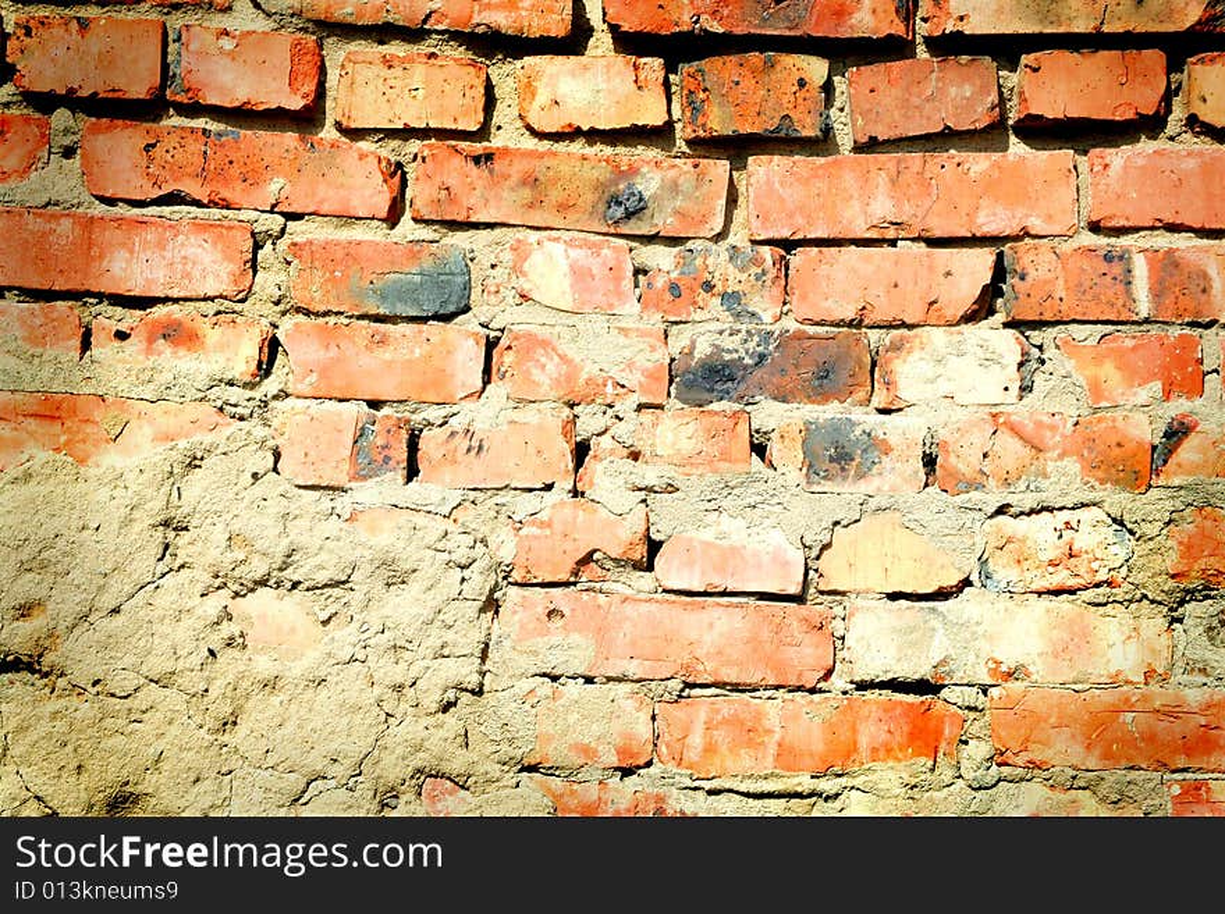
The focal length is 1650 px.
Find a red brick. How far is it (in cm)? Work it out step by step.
Location: (664, 637)
Endpoints: (497, 629), (831, 648)
Size in the image = √((831 - 497)² + (648 - 629)²) = 335 px
True size ≈ 25.0 cm
Distance from the camera = focal length × true size / size in the image = 1650 × 25.0 / 335 = 123.1 cm
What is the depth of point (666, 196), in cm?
124.5
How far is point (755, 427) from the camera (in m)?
1.243
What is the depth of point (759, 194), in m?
1.246
